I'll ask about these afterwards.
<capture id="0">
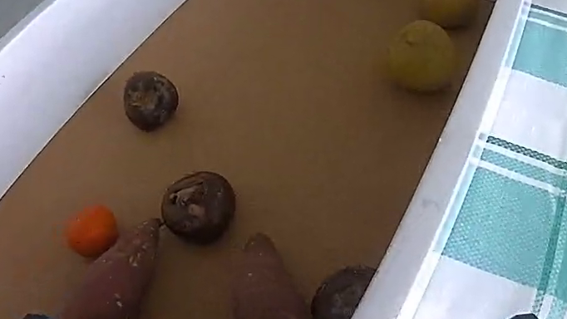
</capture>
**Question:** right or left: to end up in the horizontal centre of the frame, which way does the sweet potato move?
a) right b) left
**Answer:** a) right

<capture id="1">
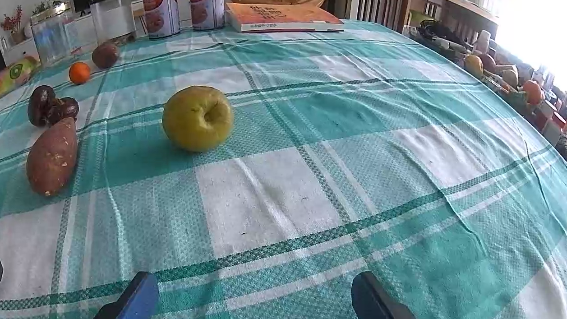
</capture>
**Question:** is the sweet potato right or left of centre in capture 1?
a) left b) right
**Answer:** a) left

